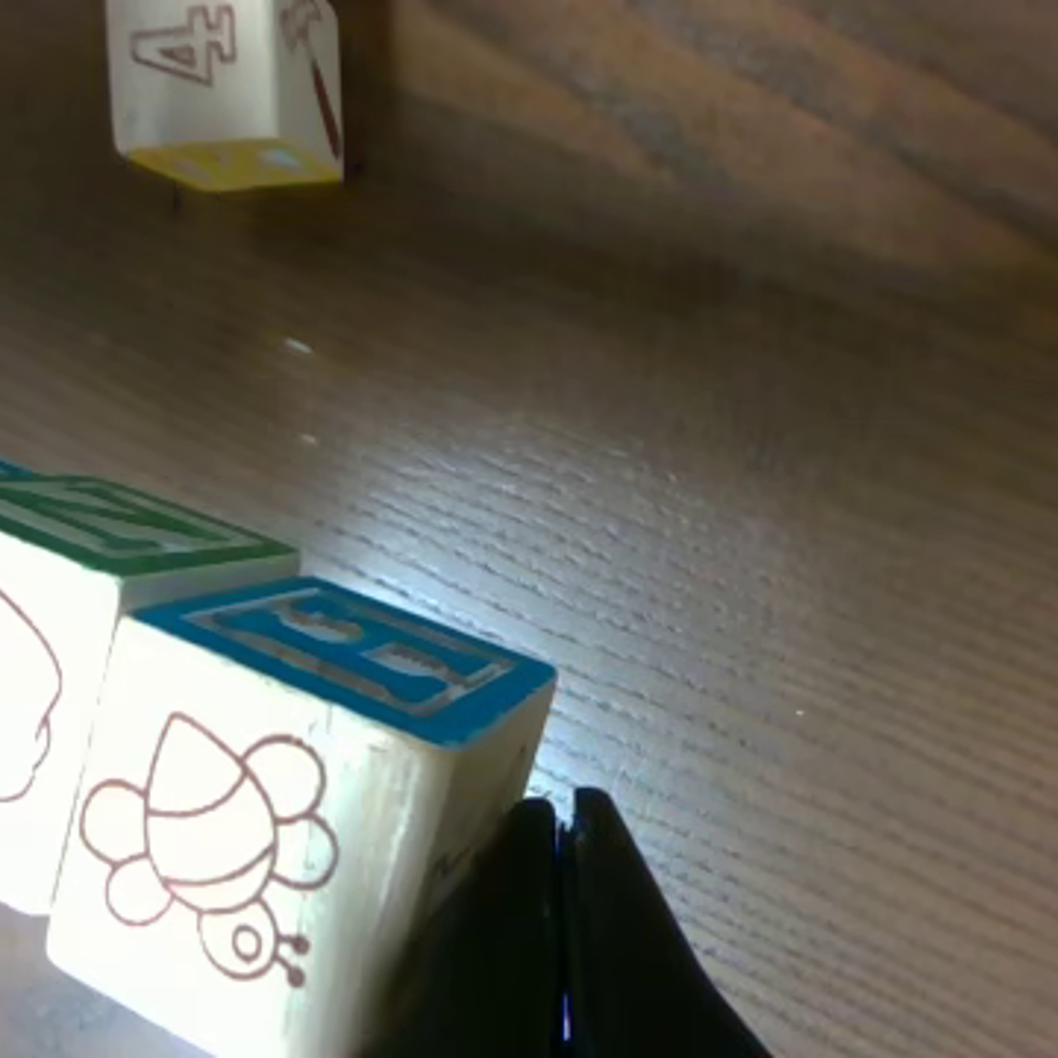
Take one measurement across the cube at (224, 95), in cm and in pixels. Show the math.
Actual size ~ 3.8 cm
Opposite edges: (113, 95), (339, 95)
Apparent size = 339 - 113 = 226 px
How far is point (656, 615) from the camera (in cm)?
17.7
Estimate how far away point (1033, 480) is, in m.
0.163
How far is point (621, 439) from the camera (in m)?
0.174
